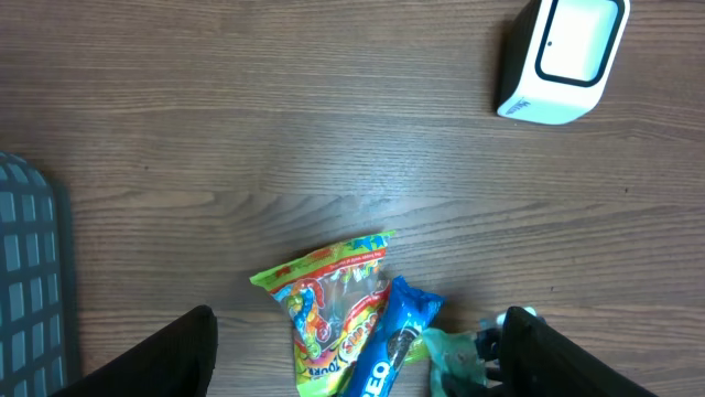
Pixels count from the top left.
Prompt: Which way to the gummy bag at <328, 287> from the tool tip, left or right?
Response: Left.

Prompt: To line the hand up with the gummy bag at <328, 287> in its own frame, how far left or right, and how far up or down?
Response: Left: 2.3 cm; down: 14.5 cm.

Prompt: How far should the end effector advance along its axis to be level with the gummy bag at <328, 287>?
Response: 19.0 cm.

